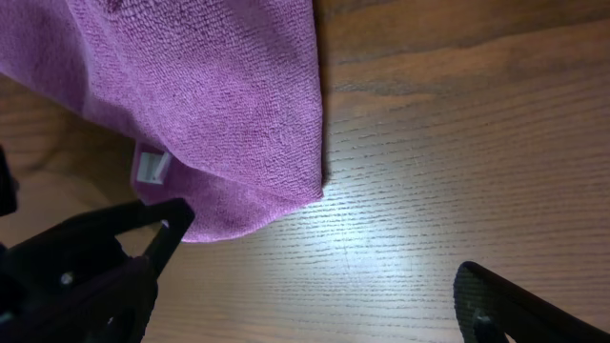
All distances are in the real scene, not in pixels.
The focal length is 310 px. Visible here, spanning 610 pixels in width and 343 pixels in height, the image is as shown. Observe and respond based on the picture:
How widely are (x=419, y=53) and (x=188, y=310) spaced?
27.8 centimetres

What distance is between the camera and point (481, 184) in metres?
0.168

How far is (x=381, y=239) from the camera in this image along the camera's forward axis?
198 millimetres

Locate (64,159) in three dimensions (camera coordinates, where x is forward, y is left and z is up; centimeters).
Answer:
(25.0, 19.4, 0.9)

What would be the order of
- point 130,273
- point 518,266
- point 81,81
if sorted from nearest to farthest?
point 130,273 < point 518,266 < point 81,81

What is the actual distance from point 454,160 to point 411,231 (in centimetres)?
5.1

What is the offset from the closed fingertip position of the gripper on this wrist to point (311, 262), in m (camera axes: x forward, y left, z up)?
(0.126, -0.007, -0.031)

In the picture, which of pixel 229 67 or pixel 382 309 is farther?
pixel 382 309

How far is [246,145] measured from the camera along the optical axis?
0.175m

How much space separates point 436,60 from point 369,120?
0.144ft

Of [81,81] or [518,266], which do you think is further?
[81,81]

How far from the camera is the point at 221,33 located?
0.148 metres

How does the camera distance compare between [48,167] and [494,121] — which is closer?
[494,121]

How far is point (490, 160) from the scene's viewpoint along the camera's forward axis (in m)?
0.162

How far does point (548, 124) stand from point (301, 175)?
12.7 centimetres

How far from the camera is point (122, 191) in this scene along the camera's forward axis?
0.246m

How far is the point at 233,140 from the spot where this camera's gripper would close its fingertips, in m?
0.102

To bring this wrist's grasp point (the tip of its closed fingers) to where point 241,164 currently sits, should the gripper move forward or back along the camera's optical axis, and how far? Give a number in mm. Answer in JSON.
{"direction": "forward", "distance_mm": 86}

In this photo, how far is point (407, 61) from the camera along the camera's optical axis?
15.5 centimetres

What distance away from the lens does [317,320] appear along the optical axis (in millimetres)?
241

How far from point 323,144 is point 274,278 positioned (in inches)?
4.60

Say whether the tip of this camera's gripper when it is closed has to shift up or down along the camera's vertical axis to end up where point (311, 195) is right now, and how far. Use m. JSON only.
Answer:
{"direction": "up", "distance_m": 0.019}

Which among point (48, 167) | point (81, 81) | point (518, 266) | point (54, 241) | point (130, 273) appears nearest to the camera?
point (130, 273)

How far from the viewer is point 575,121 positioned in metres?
0.145

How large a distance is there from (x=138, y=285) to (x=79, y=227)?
9.1cm

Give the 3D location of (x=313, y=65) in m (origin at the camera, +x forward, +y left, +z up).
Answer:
(0.161, -0.006, 0.055)

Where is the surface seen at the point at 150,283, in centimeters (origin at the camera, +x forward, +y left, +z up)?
(9.2, 4.6, -3.4)
